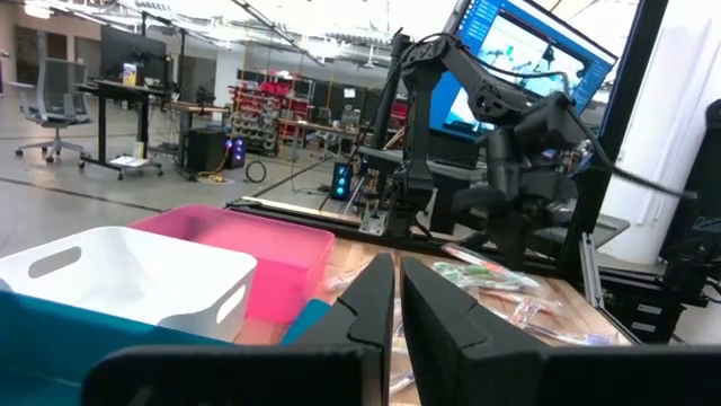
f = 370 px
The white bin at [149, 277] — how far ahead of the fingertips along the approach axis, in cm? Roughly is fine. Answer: 23
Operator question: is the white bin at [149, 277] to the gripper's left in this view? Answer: Yes
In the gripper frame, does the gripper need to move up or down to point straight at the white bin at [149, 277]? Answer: down
